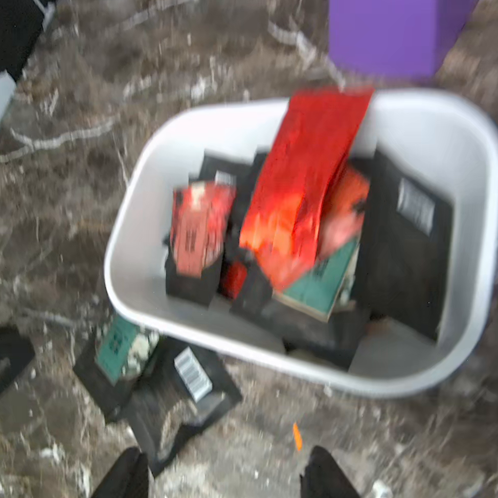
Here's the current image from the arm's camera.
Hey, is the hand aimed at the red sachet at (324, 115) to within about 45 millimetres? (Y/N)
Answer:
N
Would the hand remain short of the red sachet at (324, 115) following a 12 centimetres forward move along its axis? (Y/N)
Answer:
Y
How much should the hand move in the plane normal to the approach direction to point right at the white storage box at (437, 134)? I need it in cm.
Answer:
Move 13.0 centimetres to the right and 6.0 centimetres up.
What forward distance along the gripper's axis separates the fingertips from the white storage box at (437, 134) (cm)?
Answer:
15.6 centimetres.
